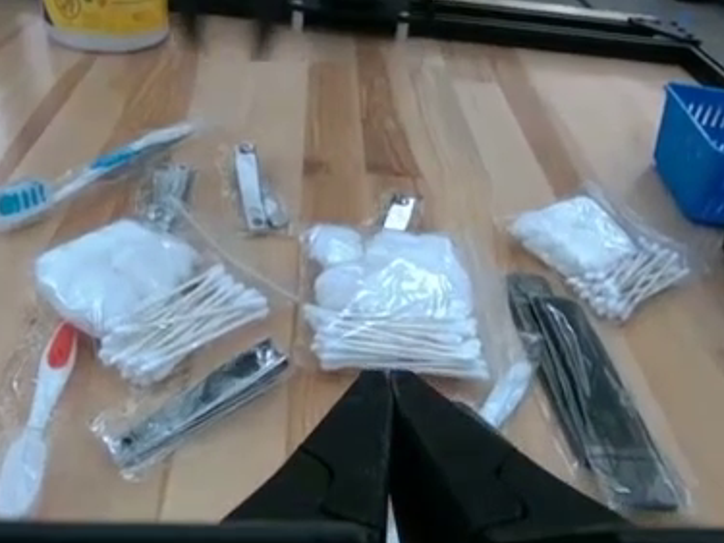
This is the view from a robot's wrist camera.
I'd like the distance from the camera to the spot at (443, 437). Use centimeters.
That's 7.7 cm.
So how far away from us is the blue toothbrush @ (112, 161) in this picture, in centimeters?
Roughly 38.1 cm from the viewpoint.
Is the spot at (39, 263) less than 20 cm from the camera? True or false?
false
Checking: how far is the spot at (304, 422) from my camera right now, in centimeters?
26.1 cm from the camera.
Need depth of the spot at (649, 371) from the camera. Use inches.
I'd estimate 12.5 in.
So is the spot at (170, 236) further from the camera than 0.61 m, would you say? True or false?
false
